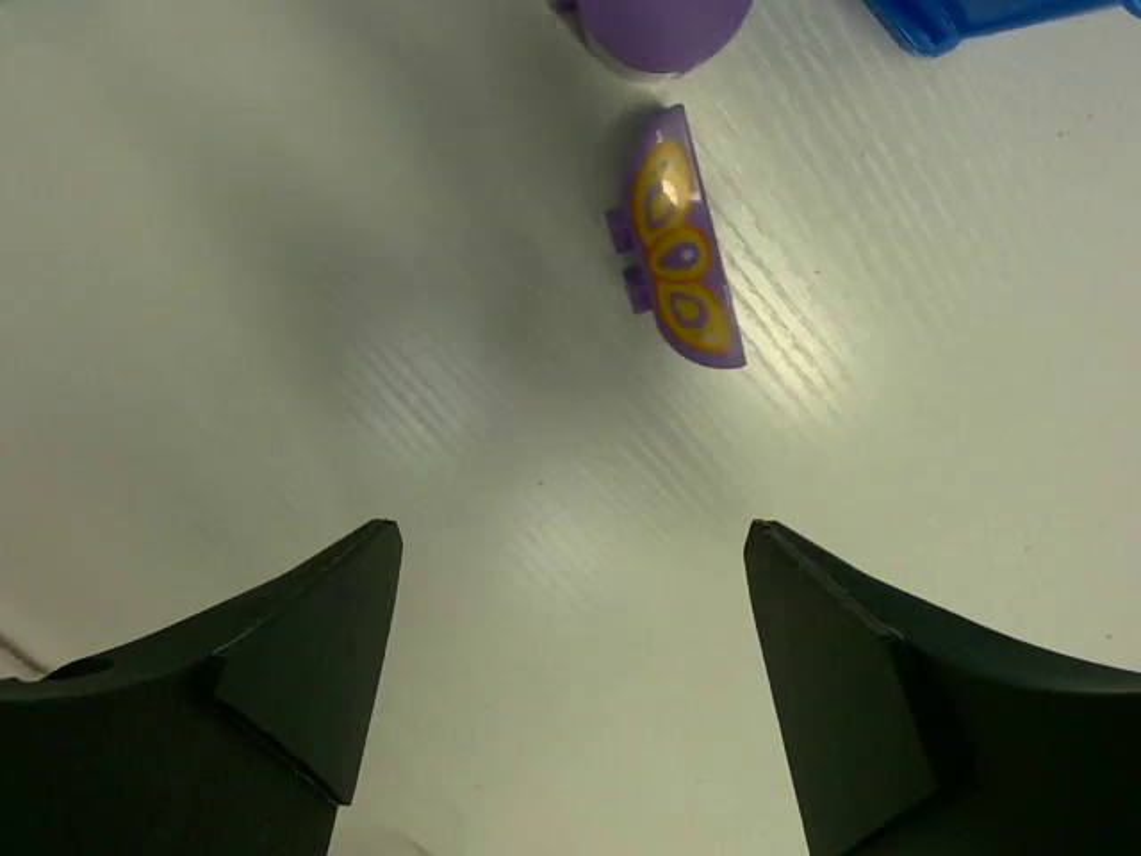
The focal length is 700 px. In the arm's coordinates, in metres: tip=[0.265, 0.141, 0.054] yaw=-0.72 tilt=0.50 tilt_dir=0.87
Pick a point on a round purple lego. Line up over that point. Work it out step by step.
Round purple lego: at (651, 27)
Spot straight below the gripper: (574, 428)
Error right in the picture ≈ 0.016 m
Error up in the picture ≈ 0.102 m
Picture right, in the arm's axes = (cos(yaw), sin(yaw)) = (cos(-0.72), sin(-0.72)) = (0.752, -0.659)
Picture up, in the arm's axes = (-sin(yaw), cos(yaw)) = (0.659, 0.752)
Move = error right · picture right + error up · picture up = 0.016 · (0.752, -0.659) + 0.102 · (0.659, 0.752) = (0.079, 0.066) m
New position = tip + move = (0.265, 0.141) + (0.079, 0.066) = (0.344, 0.207) m
Distance to move = √(0.079² + 0.066²) = 0.103 m
Lined up to begin with (within 0.02 m)? 0.103 ≥ 0.02, so no
